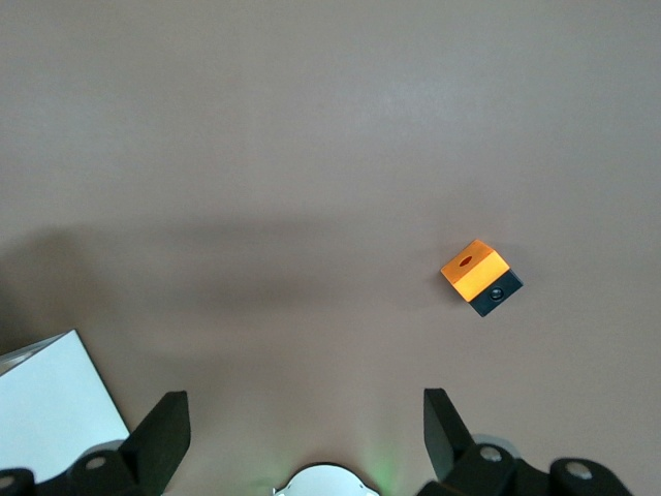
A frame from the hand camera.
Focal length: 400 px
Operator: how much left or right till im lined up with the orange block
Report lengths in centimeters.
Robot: right: 20.7
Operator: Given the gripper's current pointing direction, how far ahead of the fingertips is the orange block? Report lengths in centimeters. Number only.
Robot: 36.4
